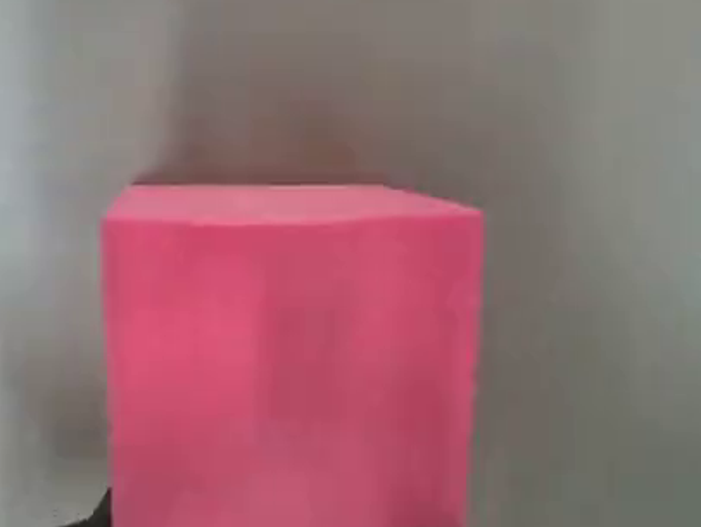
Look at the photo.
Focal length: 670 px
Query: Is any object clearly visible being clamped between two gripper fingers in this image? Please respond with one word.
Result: No
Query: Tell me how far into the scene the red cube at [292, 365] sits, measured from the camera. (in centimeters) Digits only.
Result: 10.1
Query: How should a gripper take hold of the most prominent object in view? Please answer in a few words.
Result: Grasp gently by opposite sides
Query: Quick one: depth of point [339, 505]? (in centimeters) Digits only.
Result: 10.6
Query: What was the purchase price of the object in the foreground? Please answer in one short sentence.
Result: The price cannot be determined from the photo.
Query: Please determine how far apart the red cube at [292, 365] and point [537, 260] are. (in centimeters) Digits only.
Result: 10.2
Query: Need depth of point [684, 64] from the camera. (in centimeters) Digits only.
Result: 18.2
